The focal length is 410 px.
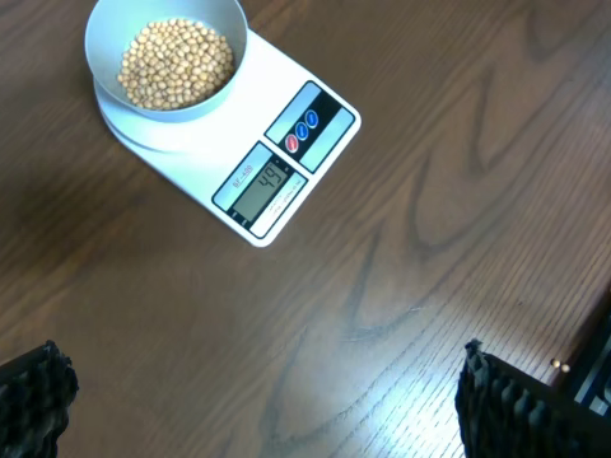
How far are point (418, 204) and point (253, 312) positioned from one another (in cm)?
17.7

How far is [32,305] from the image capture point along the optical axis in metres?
0.329

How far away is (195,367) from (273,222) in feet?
0.452

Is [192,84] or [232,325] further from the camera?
[232,325]

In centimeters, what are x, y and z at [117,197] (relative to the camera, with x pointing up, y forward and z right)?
(2.8, 35.4, -16.7)

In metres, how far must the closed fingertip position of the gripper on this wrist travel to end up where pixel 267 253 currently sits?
0.268

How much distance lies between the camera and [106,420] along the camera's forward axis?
1.056ft

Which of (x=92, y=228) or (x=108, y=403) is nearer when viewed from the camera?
(x=108, y=403)

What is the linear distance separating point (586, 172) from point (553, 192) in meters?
0.041

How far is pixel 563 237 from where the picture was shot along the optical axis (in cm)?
39.9

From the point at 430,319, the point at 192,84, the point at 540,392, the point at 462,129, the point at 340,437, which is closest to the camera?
the point at 540,392

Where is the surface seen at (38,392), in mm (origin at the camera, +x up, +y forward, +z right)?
(-34, 81, -56)

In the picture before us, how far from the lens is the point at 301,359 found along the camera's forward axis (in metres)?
0.350

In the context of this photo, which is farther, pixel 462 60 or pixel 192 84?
pixel 462 60

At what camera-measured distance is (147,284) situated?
34.4 centimetres

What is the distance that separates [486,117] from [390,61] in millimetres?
107

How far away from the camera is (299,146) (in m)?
0.363

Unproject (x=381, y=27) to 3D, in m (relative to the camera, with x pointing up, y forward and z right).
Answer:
(0.200, 0.415, 0.074)

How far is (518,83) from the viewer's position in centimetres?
42.2

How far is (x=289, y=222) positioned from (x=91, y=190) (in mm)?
179

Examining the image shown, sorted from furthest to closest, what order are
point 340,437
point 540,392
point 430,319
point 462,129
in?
point 462,129 → point 430,319 → point 340,437 → point 540,392

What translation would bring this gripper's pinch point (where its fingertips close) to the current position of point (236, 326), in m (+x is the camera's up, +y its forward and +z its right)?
(-0.049, 0.253, -0.050)

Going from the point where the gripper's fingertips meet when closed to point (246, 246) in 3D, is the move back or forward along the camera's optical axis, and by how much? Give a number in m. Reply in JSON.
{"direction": "forward", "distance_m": 0.266}

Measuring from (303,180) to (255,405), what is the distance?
0.636 feet

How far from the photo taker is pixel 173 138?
0.333 metres

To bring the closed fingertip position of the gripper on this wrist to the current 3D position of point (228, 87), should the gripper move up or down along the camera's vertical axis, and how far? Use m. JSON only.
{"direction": "up", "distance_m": 0.136}

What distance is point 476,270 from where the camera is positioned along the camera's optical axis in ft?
1.257
